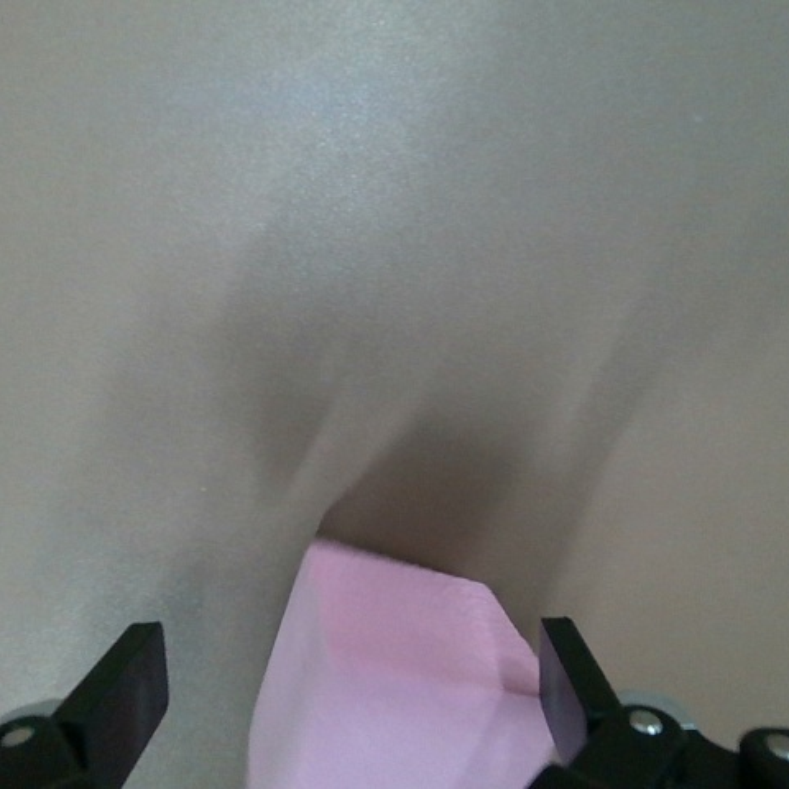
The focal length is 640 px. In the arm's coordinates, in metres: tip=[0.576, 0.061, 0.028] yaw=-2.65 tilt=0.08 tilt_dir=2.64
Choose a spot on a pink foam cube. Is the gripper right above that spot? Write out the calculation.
Pink foam cube: pixel (393, 681)
Where the gripper would land: (355, 628)
Offset right in the image ~ 0.009 m
Offset up in the image ~ 0.006 m (measured in the arm's xy plane; from this camera angle, the point appears below the landing spot)
Image right, in the arm's axes = (cos(yaw), sin(yaw)) = (cos(-2.65), sin(-2.65)) = (-0.882, -0.472)
Image up, in the arm's axes = (-sin(yaw), cos(yaw)) = (0.472, -0.882)
Move = offset right * image right + offset up * image up = 0.009 * (-0.882, -0.472) + 0.006 * (0.472, -0.882) = (-0.005, -0.010) m
Goal = tip + move = (0.576, 0.061) + (-0.005, -0.010) = (0.571, 0.051) m
Length of the move = sqrt((-0.005)**2 + (-0.010)**2) = 0.011 m
Lined up (within 0.02 m)? 0.011 < 0.02, so yes
